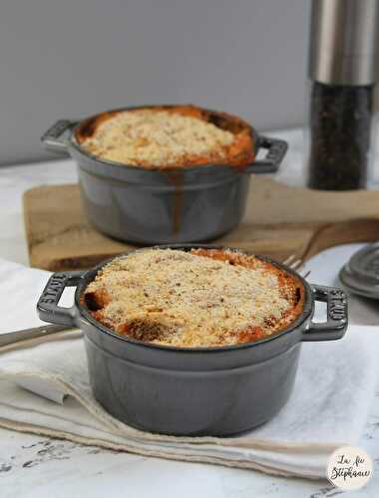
Q: What's the biggest dimension of the grey cast iron cocotte near (192, 371) in meters? Answer in JSON.
A: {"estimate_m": 0.130}
Q: Need to know how long the baked gratin crust near (194, 298) is before moving on. [meters] Answer in JSON.
A: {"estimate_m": 0.098}
Q: Tell me the distance from the viewpoint to the baked gratin crust near (194, 298). [meters] Answer in JSON.
A: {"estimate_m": 0.636}
